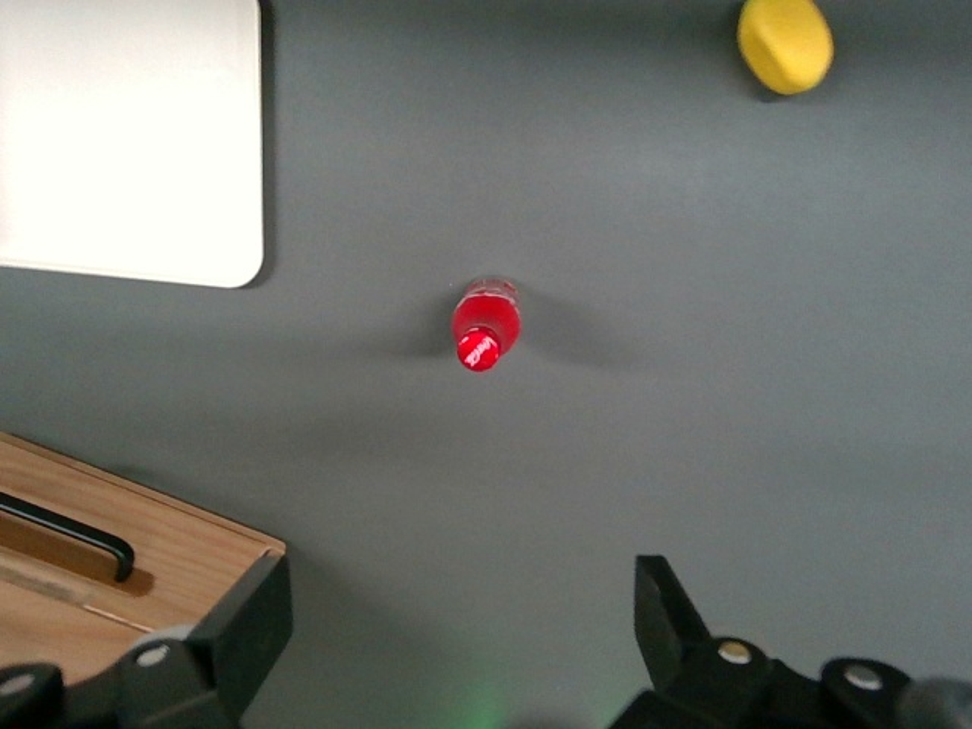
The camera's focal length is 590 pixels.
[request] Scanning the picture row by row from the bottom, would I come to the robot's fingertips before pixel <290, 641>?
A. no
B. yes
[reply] A
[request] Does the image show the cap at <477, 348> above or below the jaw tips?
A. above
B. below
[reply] A
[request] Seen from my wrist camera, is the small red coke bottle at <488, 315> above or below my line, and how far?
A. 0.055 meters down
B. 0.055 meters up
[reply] B
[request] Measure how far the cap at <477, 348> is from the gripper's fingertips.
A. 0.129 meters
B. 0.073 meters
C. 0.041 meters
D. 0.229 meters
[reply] D
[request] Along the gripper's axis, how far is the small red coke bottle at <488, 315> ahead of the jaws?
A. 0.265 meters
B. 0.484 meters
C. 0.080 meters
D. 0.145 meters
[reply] A
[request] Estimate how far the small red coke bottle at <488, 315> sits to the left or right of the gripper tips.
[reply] 0.005 meters right
